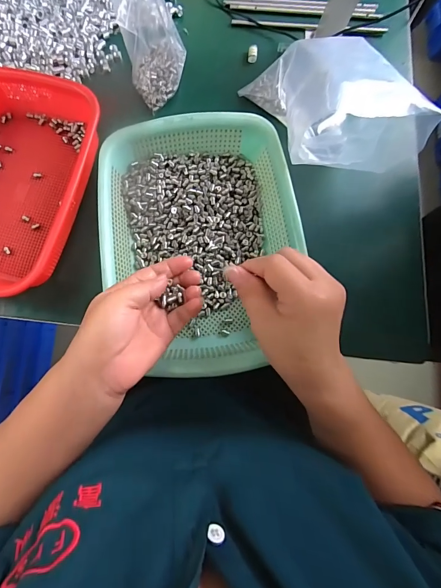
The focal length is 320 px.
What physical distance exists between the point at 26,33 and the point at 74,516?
621mm

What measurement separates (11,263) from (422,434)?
98.2 centimetres

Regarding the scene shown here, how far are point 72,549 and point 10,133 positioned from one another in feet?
1.640

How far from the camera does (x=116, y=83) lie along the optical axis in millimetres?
460

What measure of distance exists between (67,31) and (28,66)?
0.283ft

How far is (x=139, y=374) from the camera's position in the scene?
27.8cm

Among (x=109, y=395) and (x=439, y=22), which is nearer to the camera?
(x=109, y=395)

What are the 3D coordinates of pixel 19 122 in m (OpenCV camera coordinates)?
(-0.305, -0.261, 0.424)

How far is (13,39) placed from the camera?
41.9 centimetres

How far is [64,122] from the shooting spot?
42.4 centimetres

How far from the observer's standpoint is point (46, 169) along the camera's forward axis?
41.7 centimetres

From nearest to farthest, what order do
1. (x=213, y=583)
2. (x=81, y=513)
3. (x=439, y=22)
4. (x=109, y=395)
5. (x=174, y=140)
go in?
(x=213, y=583) < (x=81, y=513) < (x=109, y=395) < (x=174, y=140) < (x=439, y=22)

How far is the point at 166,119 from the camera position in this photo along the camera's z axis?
0.369 meters

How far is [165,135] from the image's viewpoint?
386 mm

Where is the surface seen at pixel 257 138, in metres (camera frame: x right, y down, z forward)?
(0.044, -0.199, 0.392)

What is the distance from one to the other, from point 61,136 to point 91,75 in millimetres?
123

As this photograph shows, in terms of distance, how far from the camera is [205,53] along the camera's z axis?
0.479 meters

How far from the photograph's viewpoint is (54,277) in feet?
1.355

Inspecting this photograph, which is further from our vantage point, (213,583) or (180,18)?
(180,18)

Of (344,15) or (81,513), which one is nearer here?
(81,513)

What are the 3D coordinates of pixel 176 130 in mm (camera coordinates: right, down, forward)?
(-59, -212, 383)

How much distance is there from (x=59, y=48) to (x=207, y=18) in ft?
0.811

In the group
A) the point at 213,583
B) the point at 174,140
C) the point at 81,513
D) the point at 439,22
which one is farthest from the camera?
the point at 439,22
